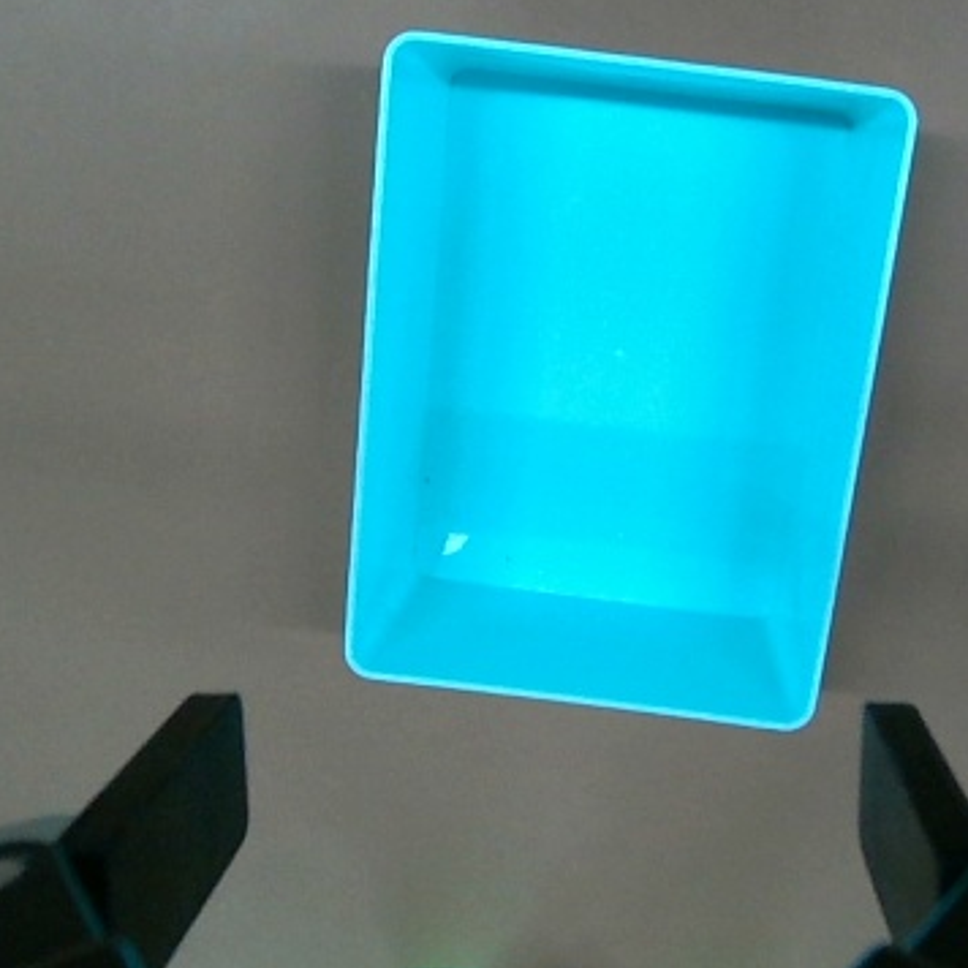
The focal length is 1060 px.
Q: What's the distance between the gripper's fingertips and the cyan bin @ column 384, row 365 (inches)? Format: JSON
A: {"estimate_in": 14.8}
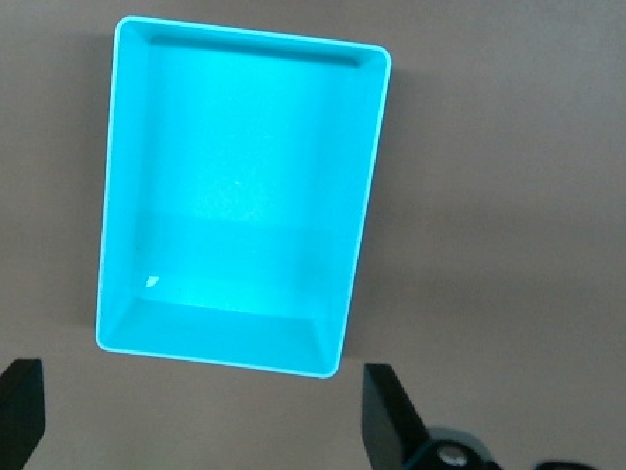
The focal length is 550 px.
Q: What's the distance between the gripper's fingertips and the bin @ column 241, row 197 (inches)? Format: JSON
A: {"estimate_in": 17.1}
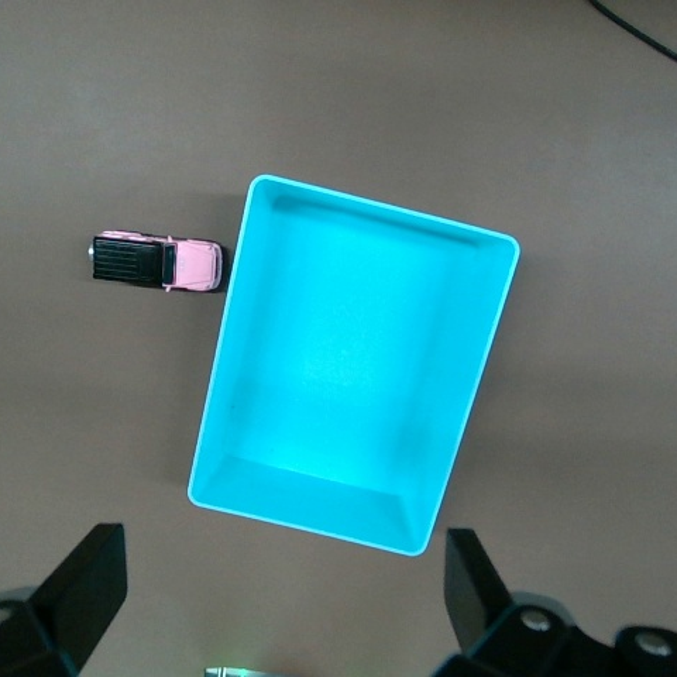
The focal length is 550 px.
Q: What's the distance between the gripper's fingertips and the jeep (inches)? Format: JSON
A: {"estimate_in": 16.8}
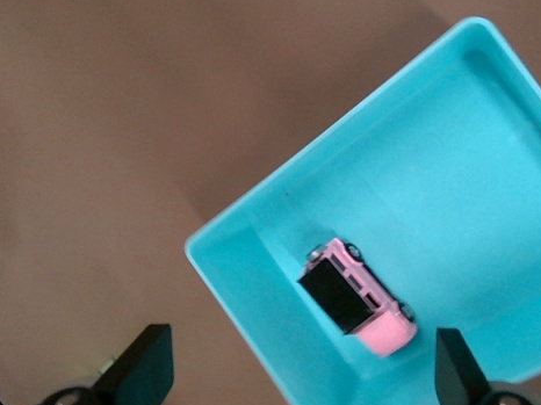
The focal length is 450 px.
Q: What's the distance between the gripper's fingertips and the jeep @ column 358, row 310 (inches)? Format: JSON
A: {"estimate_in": 10.2}
